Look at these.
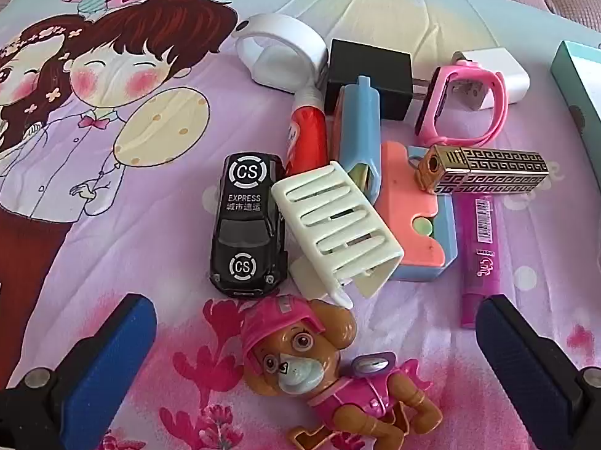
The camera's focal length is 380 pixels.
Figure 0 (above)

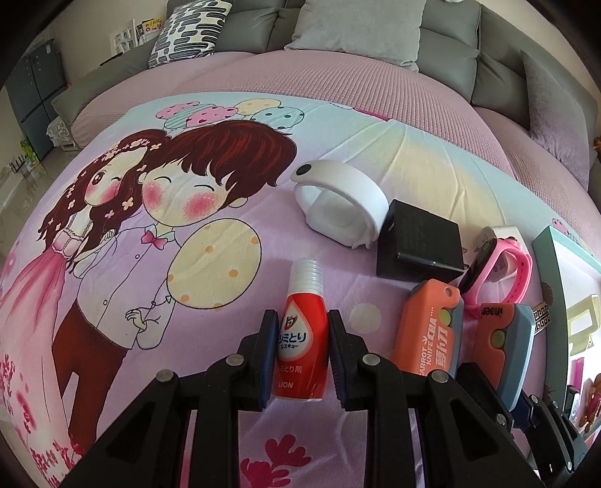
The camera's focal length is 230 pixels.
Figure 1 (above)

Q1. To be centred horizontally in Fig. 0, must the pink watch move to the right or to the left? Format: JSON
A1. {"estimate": "left"}

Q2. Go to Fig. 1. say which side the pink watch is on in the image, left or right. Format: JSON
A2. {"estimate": "right"}

